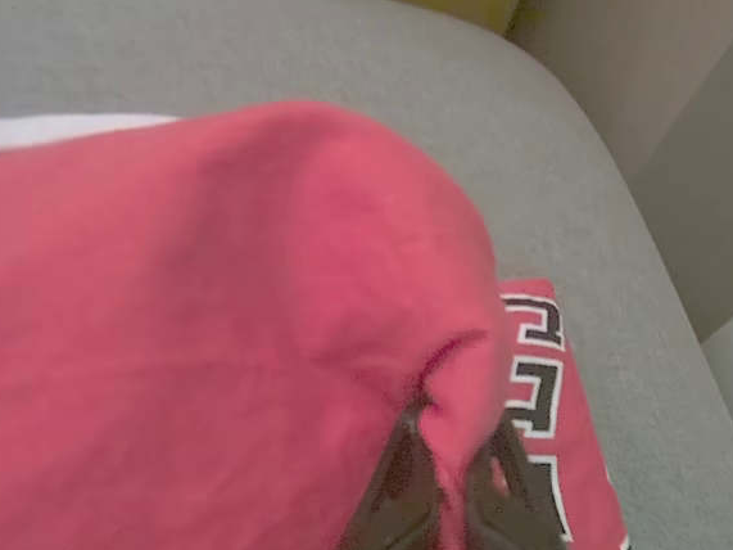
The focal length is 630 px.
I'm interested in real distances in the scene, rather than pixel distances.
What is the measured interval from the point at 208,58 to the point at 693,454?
0.268 meters

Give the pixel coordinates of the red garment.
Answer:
(5, 393)

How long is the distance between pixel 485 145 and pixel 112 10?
181mm

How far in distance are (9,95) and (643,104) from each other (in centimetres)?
33.6

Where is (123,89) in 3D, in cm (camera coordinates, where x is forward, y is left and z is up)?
(27.3, 9.4, 7.1)

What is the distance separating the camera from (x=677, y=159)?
1.284ft

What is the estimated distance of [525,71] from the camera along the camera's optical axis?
0.407 meters

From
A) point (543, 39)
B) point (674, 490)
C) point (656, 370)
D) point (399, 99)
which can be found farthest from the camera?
point (543, 39)

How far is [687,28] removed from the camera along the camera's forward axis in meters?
0.365

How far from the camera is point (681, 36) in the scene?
37.0 cm

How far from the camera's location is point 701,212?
42.0 centimetres

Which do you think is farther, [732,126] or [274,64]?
[732,126]

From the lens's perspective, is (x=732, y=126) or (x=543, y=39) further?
(x=543, y=39)

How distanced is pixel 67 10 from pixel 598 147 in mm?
275

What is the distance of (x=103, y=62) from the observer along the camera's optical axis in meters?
0.283

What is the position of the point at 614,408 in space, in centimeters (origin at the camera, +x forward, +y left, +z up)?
(23.3, -9.6, -5.1)

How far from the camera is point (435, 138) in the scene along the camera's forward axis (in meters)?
0.314

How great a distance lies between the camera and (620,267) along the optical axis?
298mm
